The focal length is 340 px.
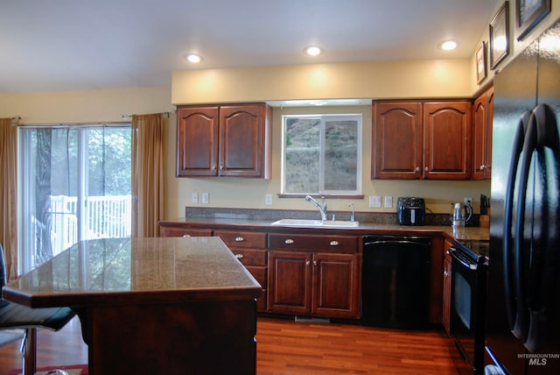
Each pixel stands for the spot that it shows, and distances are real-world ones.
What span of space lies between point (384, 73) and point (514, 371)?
259 centimetres

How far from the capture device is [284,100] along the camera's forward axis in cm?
324

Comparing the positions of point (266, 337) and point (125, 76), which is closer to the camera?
point (266, 337)

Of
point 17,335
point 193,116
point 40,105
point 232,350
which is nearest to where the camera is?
point 232,350

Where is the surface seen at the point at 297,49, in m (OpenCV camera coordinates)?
(0.16, -1.20, 2.94)

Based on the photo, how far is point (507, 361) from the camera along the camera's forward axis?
1145 millimetres

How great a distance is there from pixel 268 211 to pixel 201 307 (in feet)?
8.07

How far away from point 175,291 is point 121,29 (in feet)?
8.15

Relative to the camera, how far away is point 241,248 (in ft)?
10.0

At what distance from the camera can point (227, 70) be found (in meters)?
3.33

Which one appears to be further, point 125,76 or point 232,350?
point 125,76

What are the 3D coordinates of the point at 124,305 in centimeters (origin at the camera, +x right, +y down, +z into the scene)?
(-51, 38, 110)

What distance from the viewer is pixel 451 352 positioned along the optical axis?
2475mm

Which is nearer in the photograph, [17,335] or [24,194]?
[17,335]

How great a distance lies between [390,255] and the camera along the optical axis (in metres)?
2.81

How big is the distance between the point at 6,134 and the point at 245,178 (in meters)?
3.08

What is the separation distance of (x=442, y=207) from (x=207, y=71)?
266 centimetres

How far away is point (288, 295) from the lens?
2.97m

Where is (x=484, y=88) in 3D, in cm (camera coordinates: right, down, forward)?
(161, -78, 266)

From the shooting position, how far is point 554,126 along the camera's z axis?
0.89 metres

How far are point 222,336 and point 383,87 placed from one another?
8.70 feet

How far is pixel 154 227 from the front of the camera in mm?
3713

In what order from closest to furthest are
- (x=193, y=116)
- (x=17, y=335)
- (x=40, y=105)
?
(x=17, y=335)
(x=193, y=116)
(x=40, y=105)
